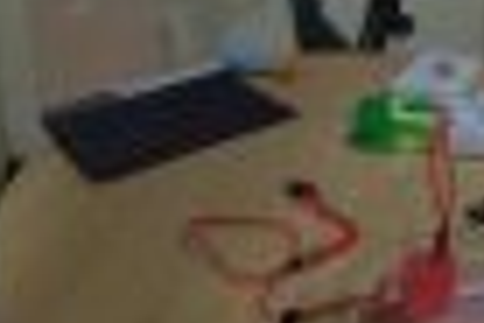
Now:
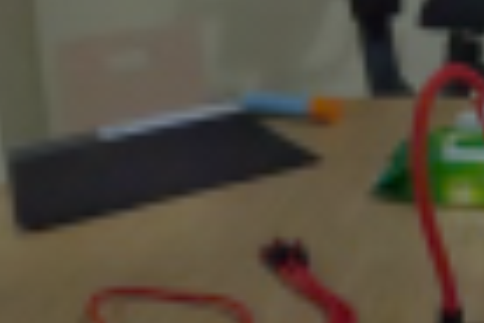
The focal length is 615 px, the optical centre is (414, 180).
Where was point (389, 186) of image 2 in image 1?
[357, 138]
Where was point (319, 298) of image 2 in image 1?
[333, 218]
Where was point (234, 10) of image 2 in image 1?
out of view
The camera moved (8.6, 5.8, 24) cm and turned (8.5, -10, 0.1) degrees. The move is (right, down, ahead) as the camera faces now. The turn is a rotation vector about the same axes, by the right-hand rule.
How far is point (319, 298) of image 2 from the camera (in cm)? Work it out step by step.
Same point in image 1: (333, 218)
Lens distortion: small
With the camera's turn undone = (333, 218) rotated by (-8.5, 10, -0.1) degrees = (441, 311)
Parallax in x = 441 - 319 = 122 px
Pixels from centre = 441 - 414 = 27 px
Depth = (focal length · move right - pixels from centre · move ahead) / parallax = (615 · 8.6 - 27 · 24) / 122 = (5289 - 648) / 122 = 4641 / 122 = 38.0 cm
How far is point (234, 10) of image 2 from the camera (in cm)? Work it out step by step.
Same point in image 1: out of view, so can't triangulate
Depth by eye ≈ 197.2 cm
